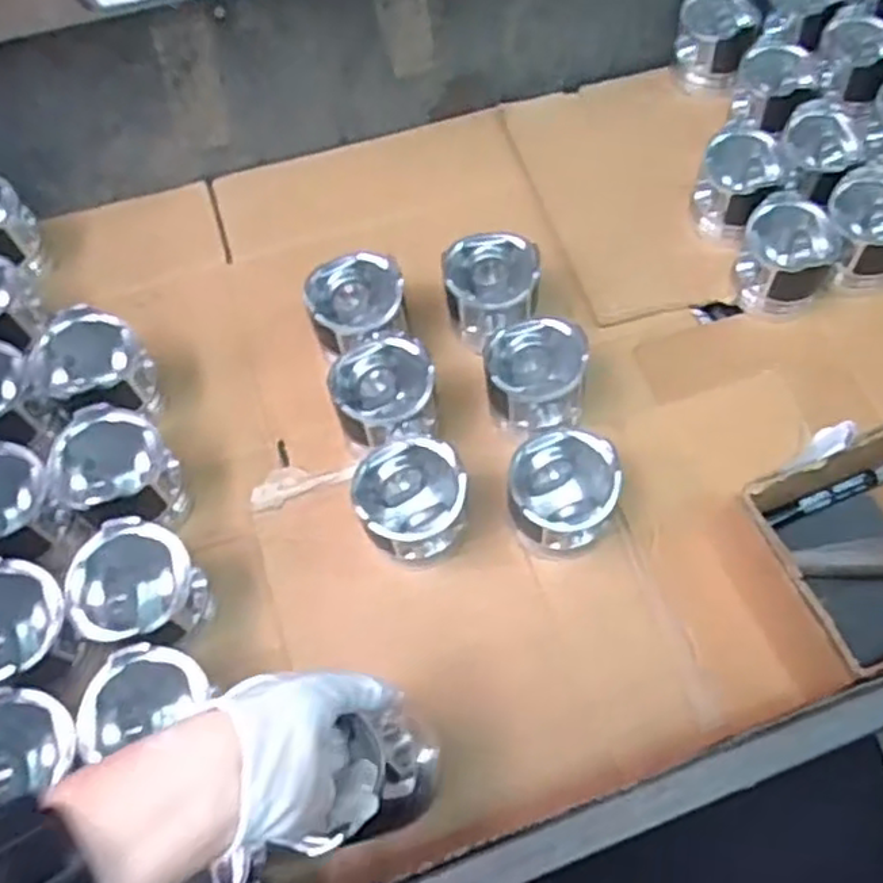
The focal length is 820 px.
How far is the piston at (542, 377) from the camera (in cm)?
69.2
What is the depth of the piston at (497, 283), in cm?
73.4
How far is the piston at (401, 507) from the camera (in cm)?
64.1
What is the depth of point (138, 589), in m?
0.554
